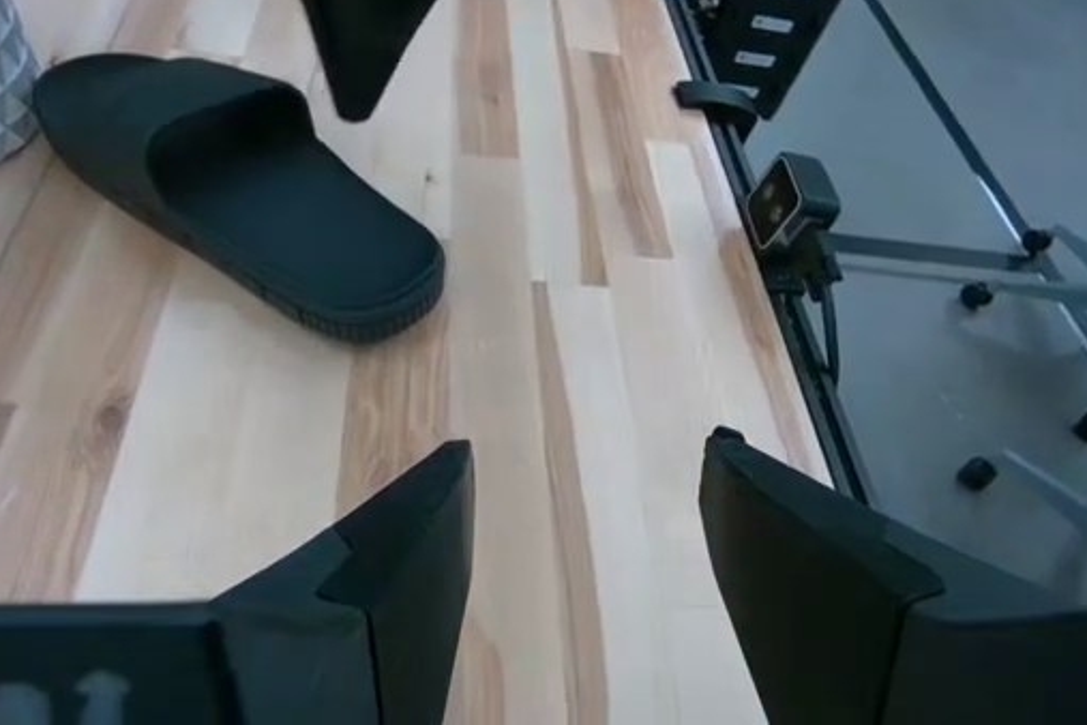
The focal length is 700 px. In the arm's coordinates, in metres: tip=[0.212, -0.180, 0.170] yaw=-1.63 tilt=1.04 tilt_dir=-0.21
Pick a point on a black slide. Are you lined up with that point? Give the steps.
Black slide: pixel (234, 189)
Going straight down, the gripper lands at: (428, 704)
Error right in the picture ≈ -0.116 m
Error up in the picture ≈ 0.216 m
Picture right, in the arm's axes = (cos(yaw), sin(yaw)) = (cos(-1.63), sin(-1.63)) = (-0.059, -0.998)
Picture up, in the arm's axes = (-sin(yaw), cos(yaw)) = (0.998, -0.059)
Move = error right * picture right + error up * picture up = -0.116 * (-0.059, -0.998) + 0.216 * (0.998, -0.059) = (0.222, 0.103) m
New position = tip + move = (0.212, -0.180) + (0.222, 0.103) = (0.434, -0.077) m
Distance to move = sqrt(0.222^2 + 0.103^2) = 0.245 m
Lined up (within 0.02 m)? 0.245 >= 0.02, so no
